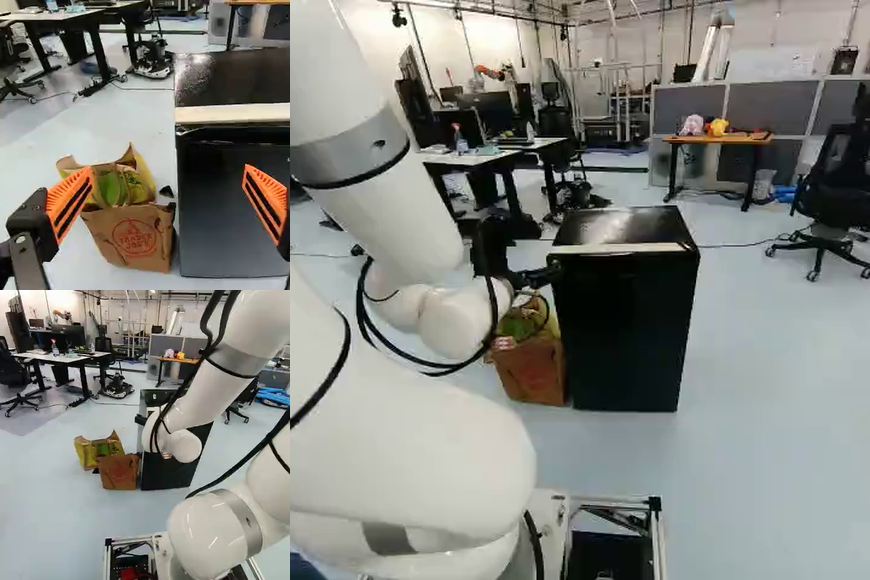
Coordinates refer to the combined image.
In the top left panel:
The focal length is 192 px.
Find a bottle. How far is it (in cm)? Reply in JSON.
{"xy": [50, 2], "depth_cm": 186.1}
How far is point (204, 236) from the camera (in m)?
0.533
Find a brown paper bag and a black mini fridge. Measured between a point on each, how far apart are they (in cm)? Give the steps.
Brown paper bag: at (134, 236), depth ≈ 76.5 cm
Black mini fridge: at (219, 209), depth ≈ 44.1 cm
Offset in the image plane ≈ 35.0 cm
Depth offset = 76.5 − 44.1 = 32.4 cm
Straight-line distance = √(offset in the image plane² + depth offset²) = √(35.0² + 32.4²) = 47.7 cm
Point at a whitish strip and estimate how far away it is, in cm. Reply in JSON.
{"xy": [287, 112], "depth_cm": 33.8}
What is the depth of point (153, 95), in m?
2.058
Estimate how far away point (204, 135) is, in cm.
31.8
